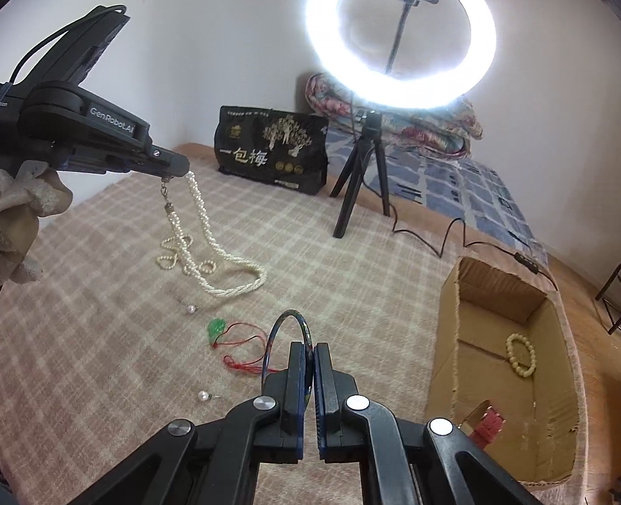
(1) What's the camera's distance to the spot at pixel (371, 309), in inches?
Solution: The z-distance from the camera to the spot at pixel (371, 309) is 11.8 inches.
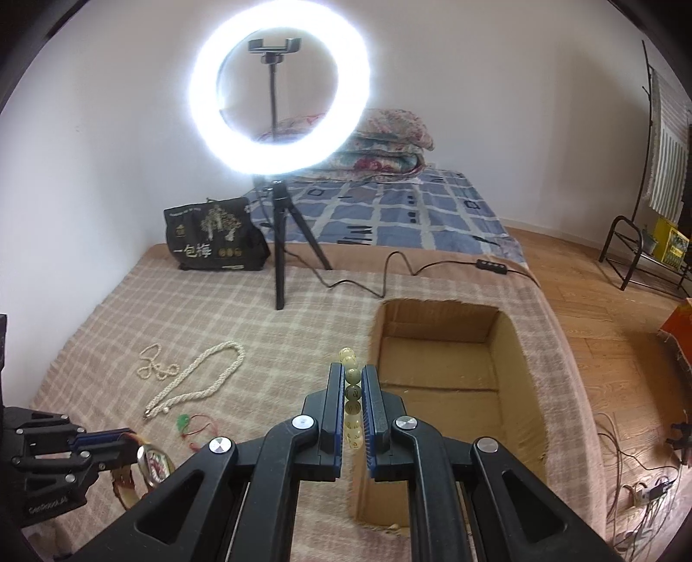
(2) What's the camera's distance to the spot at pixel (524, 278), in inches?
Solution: The z-distance from the camera to the spot at pixel (524, 278) is 18.2 inches.
